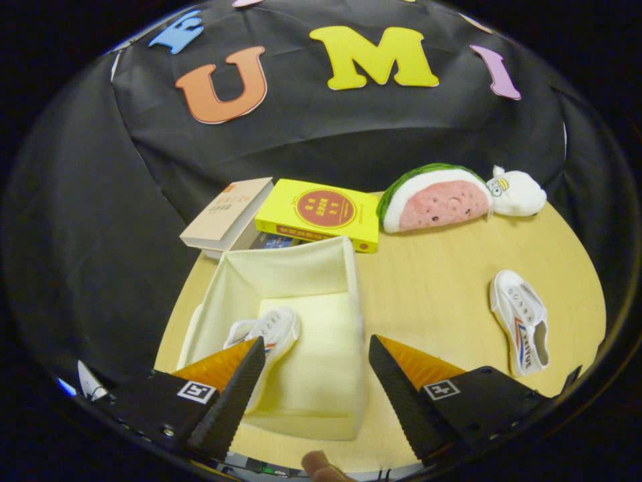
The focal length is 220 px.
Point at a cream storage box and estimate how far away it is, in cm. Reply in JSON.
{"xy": [299, 276], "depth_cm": 32.7}
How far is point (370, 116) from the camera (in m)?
0.534
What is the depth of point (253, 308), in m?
0.345
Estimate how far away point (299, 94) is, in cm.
48.9
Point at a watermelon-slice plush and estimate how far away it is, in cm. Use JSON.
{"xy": [439, 196], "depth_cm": 39.3}
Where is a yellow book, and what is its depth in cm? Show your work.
Location: (311, 211)
Opposite edges: (264, 202), (378, 225)
Span in the image = √((378 − 264)² + (225 − 202)²) = 116 px
Actual span ≈ 26.4 cm
Distance from the camera = focal length × actual span / span in the image = 220 × 26.4 / 116 = 50.1 cm
